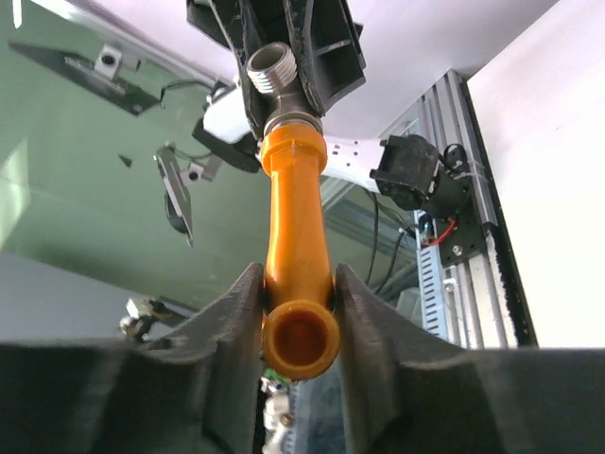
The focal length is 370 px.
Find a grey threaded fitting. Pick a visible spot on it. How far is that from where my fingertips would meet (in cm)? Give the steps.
Where the fingertips would meet: pixel (300, 268), depth ≈ 14.9 cm
Grey threaded fitting: pixel (271, 65), depth ≈ 15.6 cm
Ahead = object depth - fingertip depth = 15.6 - 14.9 = 0.7 cm
Right of the fingertips ≈ -1.2 cm
Down from the fingertips ≈ -8.5 cm
Distance = √(ahead² + right² + down²) = √(0.7² + (-1.2)² + (-8.5)²) = 8.6 cm
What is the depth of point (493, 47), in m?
0.677
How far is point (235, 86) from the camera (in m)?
0.459
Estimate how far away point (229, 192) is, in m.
1.251
